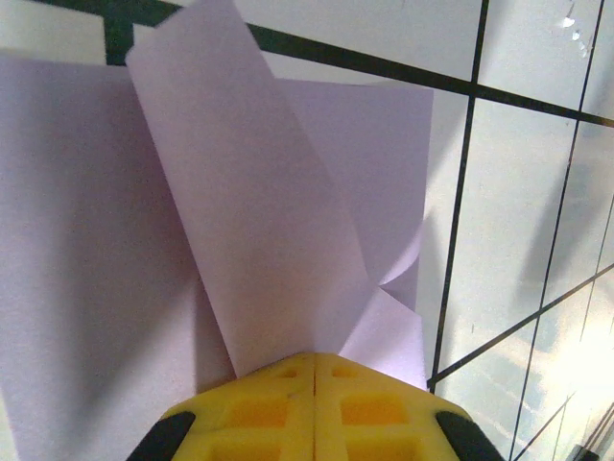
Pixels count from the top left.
### Does the gap between the lens and pixel (284, 233) exceed 20 centimeters?
no

### Say the depth of pixel (247, 330). Answer in centimetres. Leave out the unit.
7.5

### Need to know if pixel (399, 140) is further from the camera than pixel (256, 24).
yes

### I want to know how far pixel (254, 173) is from the camera. Answer in centimetres. Leave out the unit.
6.6

### Tell me the distance between the camera and pixel (177, 215). Answer in centimetres. Leave out the unit.
6.5

### What's the camera depth reading for pixel (542, 430) (centimetres)? Leave out the unit.
26.0

### What is the true 3D distance from pixel (177, 215) to pixel (247, 330) (centimetres)? Leave out the unit.
2.7

